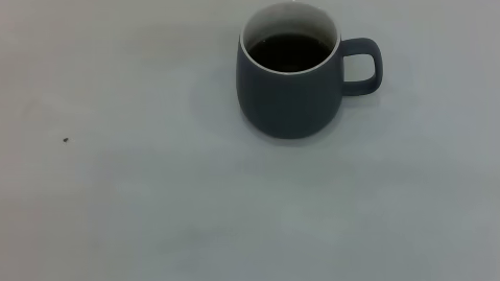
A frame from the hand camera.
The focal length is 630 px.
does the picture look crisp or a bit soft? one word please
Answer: soft
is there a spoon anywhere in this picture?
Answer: no, there's no spoon
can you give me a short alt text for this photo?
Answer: dark grey mug on a pale surface
The cup seen at column 291, row 91: how wide? No need to be exact.
Answer: It measures about 4 inches.
